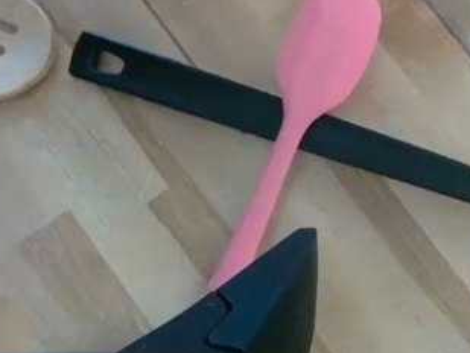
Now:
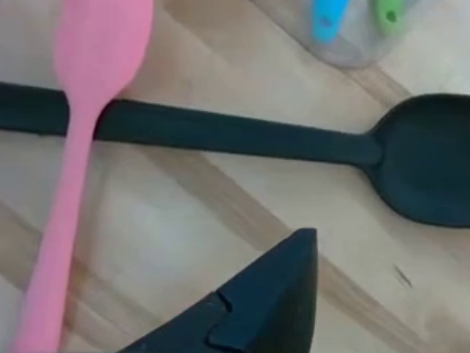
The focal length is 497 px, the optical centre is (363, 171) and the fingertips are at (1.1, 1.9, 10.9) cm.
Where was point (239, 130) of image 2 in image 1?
[429, 164]
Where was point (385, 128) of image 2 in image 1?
out of view
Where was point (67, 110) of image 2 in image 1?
[281, 117]
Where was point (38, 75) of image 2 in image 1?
[254, 76]
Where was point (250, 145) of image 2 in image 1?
[436, 181]
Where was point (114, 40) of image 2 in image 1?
[338, 59]
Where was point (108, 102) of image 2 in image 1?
[318, 116]
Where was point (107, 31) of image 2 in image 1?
[333, 50]
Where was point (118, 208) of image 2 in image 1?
[299, 217]
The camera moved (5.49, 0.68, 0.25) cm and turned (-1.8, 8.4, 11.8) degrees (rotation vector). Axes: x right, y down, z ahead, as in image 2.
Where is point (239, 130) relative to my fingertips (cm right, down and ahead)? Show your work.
In image 1: (429, 164)
Lens distortion: small
Corrected for the turn = (429, 164) rotated by (1.8, -8.4, -11.8) degrees = (352, 143)
Parallax in x = 352 - 239 = 113 px
Pixels from centre = 352 - 363 = -11 px
Depth = (focal length × move right - pixels from centre × move ahead) / parallax = (497 × 5.49 - (-11) × 0.25) / 113 = (2728.53 - (-2.75)) / 113 = 2731.28 / 113 = 24.2 cm
Right of the camera = (x - centre x) × depth / focal length = (239 - 363) × 24.2 / 497 = -6.0 cm
Down from the camera = (y - centre y) × depth / focal length = (130 - 171) × 24.2 / 497 = -2.0 cm
From the fingertips = (right, down, depth) - fingertips = (-6.0, -2.0, 24.2) - (1.1, 1.9, 10.9) = (-7.1, -3.9, 13.3) cm
Would closing now pinch that exact spot? no
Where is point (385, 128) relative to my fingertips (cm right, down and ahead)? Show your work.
In image 1: out of view, so can't triangulate
Estimated depth ≈ 26.2 cm
Right of the camera = (x - centre x) × depth / focal length = (385 - 363) × 26.2 / 497 = 1.2 cm
Down from the camera = (y - centre y) × depth / focal length = (128 - 171) × 26.2 / 497 = -2.3 cm
From the fingertips = (right, down, depth) - fingertips = (1.2, -2.3, 26.2) - (1.1, 1.9, 10.9) = (0.1, -4.2, 15.3) cm
Would closing now pinch that exact spot? no
